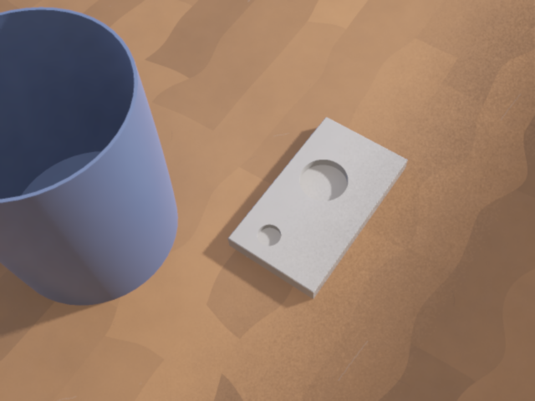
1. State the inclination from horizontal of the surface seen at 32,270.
~89 deg
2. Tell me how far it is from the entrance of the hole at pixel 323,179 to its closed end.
~0.3 inches
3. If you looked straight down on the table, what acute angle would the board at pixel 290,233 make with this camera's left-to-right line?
~55 deg
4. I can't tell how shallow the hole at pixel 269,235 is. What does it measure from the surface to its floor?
~0.2 inches
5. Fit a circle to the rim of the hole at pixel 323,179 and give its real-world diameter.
~1.3 inches
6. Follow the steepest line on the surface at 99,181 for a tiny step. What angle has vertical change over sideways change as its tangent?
~90 deg
